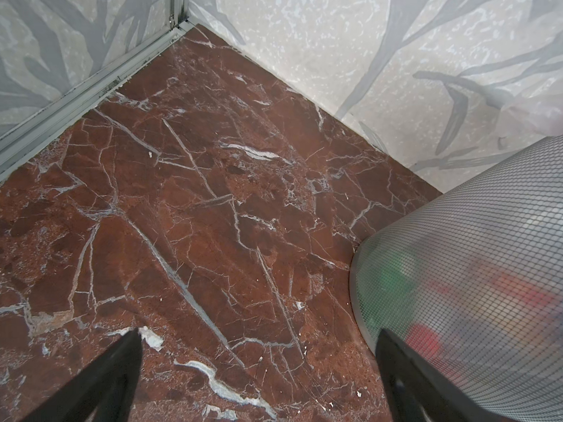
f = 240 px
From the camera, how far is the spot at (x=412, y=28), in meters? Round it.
About 0.39 metres
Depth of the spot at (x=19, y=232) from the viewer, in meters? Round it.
About 0.22 metres
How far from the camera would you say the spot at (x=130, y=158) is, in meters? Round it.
About 0.30 metres
